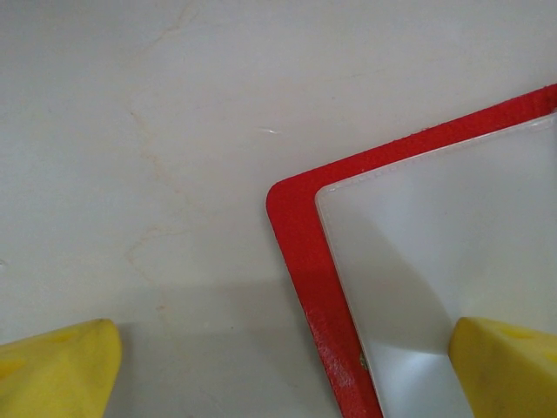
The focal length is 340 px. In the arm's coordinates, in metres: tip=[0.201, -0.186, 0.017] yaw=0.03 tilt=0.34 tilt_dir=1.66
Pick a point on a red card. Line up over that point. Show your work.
Red card: at (291, 199)
Where the gripper would land: (284, 328)
Gap right in the image ≈ 0.002 m
Gap up in the image ≈ 0.037 m
Image right, in the arm's axes = (cos(yaw), sin(yaw)) = (cos(0.03), sin(0.03)) = (1.000, 0.030)
Image up, in the arm's axes = (-sin(yaw), cos(yaw)) = (-0.030, 1.000)
Move = gap right × image right + gap up × image up = 0.002 × (1.000, 0.030) + 0.037 × (-0.030, 1.000) = (0.001, 0.037) m
Goal = tip + move = (0.201, -0.186) + (0.001, 0.037) = (0.202, -0.149) m
Length of the move = √(0.001² + 0.037²) = 0.037 m
Lined up already (within 0.02 m)? 0.037 ≥ 0.02, so no
